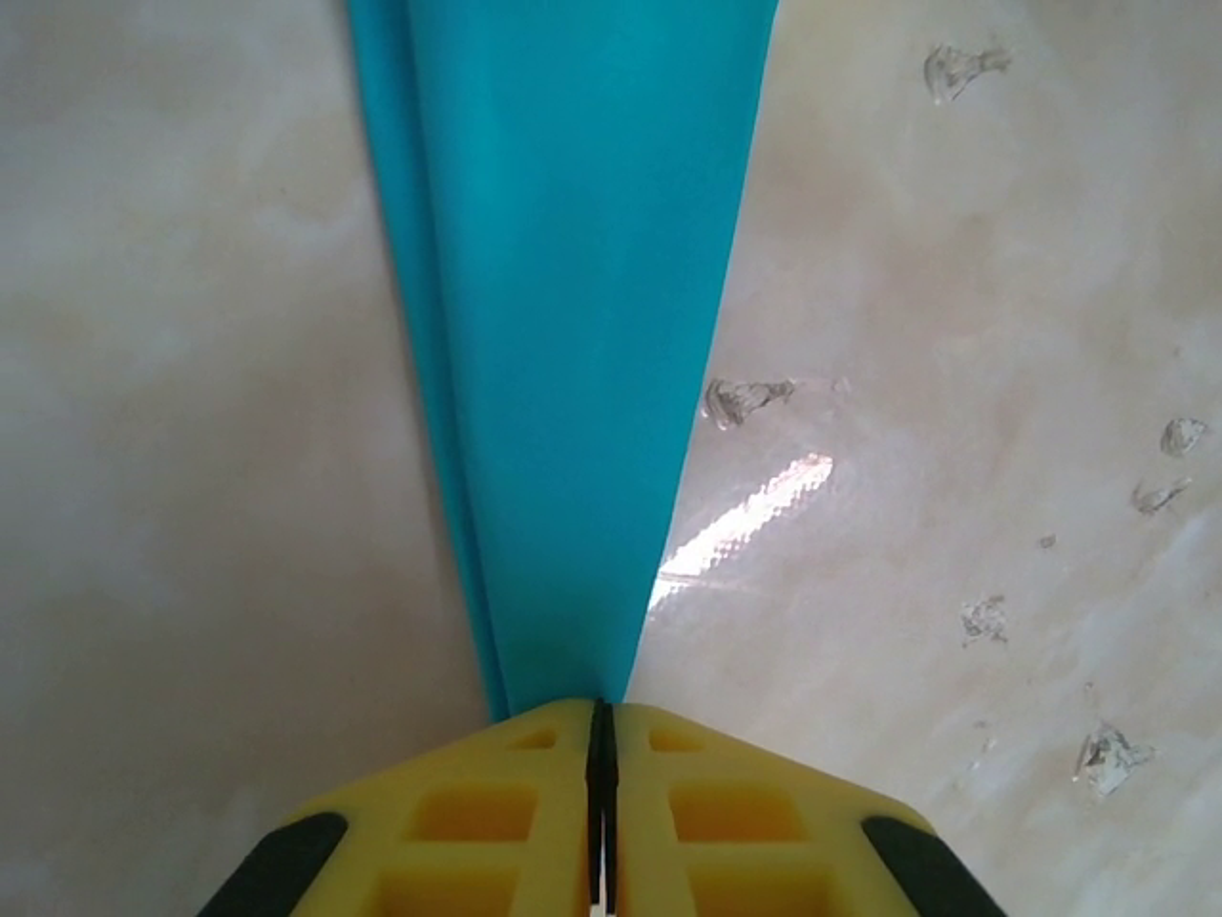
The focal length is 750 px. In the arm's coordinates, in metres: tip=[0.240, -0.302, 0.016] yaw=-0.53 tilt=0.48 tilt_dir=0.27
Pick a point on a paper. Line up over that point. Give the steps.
Paper: pixel (573, 344)
Spot straight below the gripper: (596, 727)
Gap right in the picture ≈ -0.003 m
Gap up in the picture ≈ 0.049 m
Picture right, in the arm's axes = (cos(yaw), sin(yaw)) = (cos(-0.53), sin(-0.53)) = (0.863, -0.506)
Picture up, in the arm's axes = (-sin(yaw), cos(yaw)) = (0.506, 0.863)
Move = gap right * picture right + gap up * picture up = -0.003 * (0.863, -0.506) + 0.049 * (0.506, 0.863) = (0.022, 0.044) m
Target = tip + move = (0.240, -0.302) + (0.022, 0.044) = (0.262, -0.258) m
Length of the move = sqrt(0.022^2 + 0.044^2) = 0.049 m
Lined up already (within 0.02 m)? 0.049 >= 0.02, so no
